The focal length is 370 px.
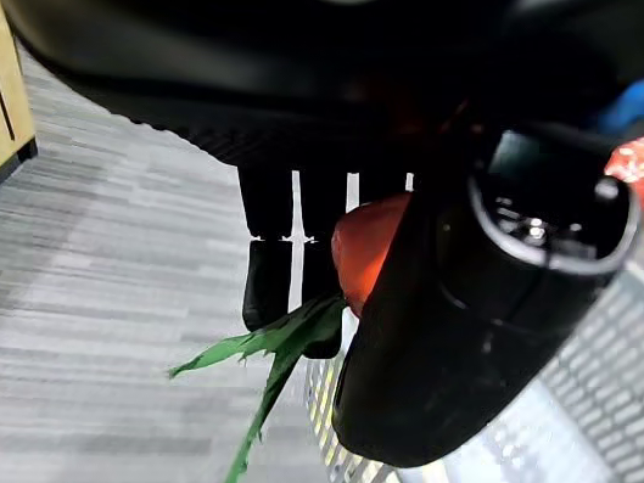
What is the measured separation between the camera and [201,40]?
0.049 m

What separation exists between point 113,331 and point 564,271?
0.909 m

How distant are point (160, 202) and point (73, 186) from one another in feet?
0.724

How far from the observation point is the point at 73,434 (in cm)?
64.7

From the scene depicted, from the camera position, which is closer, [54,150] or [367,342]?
[367,342]

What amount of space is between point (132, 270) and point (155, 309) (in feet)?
0.447

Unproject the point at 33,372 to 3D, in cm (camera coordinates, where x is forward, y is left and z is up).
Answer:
(71.5, 51.6, -24.0)

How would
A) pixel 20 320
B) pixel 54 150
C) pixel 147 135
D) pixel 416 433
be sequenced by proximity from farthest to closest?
pixel 147 135, pixel 54 150, pixel 20 320, pixel 416 433

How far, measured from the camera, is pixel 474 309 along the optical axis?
0.054m

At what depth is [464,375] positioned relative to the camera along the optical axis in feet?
0.202

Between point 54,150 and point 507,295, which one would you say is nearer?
point 507,295

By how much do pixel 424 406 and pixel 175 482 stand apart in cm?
70.7

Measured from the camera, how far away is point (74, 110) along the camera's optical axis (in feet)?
4.778

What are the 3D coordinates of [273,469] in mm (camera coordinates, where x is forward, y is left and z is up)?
(653, 86, -408)

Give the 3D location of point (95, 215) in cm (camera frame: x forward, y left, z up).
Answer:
(106.5, 59.3, 6.3)

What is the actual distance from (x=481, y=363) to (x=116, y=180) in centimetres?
132.1

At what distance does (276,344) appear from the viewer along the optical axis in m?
0.126

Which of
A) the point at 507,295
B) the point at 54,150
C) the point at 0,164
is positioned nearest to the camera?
the point at 507,295

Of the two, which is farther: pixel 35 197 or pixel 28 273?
pixel 35 197

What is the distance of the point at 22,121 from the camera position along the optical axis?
1045mm

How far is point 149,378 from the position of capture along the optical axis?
745 millimetres

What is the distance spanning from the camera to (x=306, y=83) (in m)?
0.052

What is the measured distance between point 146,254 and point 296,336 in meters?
0.970
